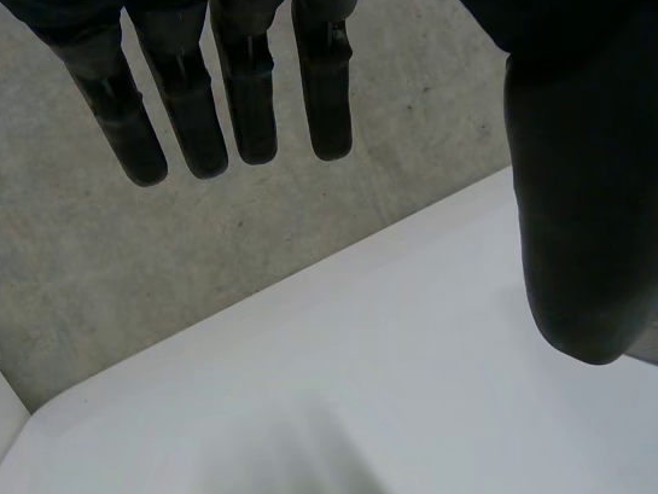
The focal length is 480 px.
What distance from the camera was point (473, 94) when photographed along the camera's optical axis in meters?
0.76

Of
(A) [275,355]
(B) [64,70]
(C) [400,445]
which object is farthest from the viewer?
(B) [64,70]

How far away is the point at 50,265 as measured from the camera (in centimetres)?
60.7

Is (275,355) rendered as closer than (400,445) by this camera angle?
No

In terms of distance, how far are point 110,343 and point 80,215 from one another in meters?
0.18

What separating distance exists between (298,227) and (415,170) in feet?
0.68

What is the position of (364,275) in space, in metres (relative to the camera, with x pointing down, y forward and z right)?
(0.035, 0.574, 0.042)

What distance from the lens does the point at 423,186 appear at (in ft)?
2.48

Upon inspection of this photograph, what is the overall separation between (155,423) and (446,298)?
0.29m

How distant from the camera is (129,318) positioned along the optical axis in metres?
0.64

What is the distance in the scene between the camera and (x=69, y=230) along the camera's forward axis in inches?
23.98

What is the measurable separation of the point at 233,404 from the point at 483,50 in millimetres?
658

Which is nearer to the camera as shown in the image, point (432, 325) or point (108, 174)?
point (432, 325)

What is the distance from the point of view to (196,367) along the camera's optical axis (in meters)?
0.51

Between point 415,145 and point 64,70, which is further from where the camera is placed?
point 415,145

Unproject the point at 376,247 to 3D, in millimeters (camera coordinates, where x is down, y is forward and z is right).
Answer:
(0, 666, 66)

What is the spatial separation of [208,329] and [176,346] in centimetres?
4.5

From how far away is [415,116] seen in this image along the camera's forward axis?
737mm

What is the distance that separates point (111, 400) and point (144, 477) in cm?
20.1

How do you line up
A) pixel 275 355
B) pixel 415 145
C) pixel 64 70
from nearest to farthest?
1. pixel 275 355
2. pixel 64 70
3. pixel 415 145

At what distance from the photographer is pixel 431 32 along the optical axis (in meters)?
0.73

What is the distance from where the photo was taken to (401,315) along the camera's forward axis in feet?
1.43

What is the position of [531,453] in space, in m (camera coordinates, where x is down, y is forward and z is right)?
(0.104, 0.233, 0.102)
